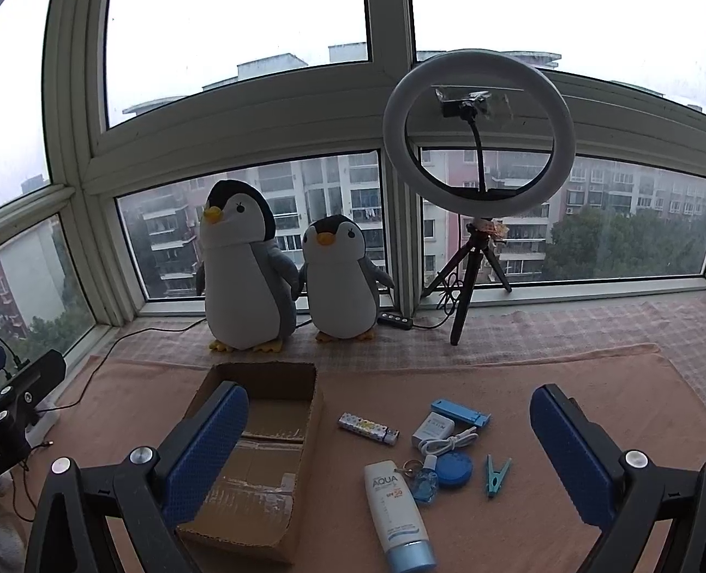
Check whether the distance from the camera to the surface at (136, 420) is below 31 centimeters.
No
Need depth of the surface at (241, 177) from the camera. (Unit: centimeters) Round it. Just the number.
61
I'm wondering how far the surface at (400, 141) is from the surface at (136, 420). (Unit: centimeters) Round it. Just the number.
60
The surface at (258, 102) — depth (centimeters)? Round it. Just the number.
49
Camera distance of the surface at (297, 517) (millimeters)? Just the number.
280
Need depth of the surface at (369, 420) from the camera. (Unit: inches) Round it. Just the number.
17
